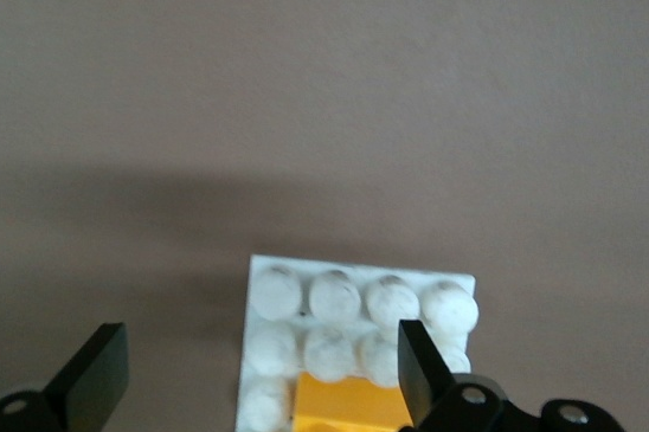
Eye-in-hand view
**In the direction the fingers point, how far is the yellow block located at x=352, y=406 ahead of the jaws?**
7 centimetres.

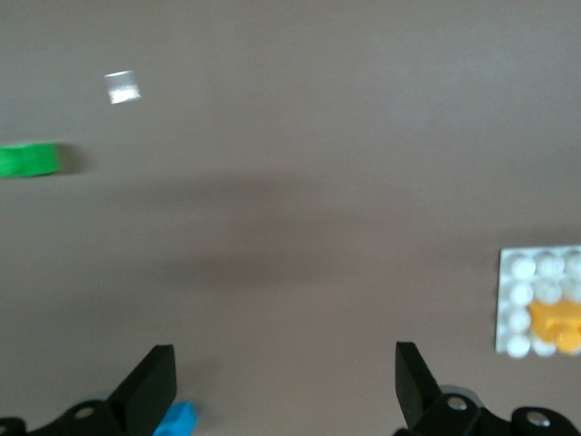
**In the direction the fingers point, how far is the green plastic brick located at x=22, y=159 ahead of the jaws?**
20 centimetres.

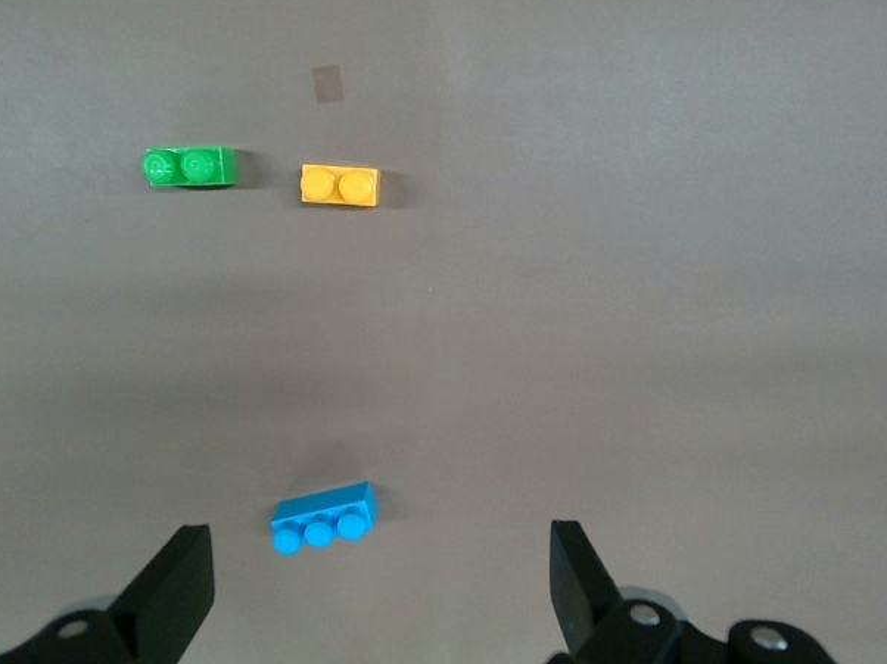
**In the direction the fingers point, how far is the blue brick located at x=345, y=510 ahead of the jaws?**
37 centimetres.

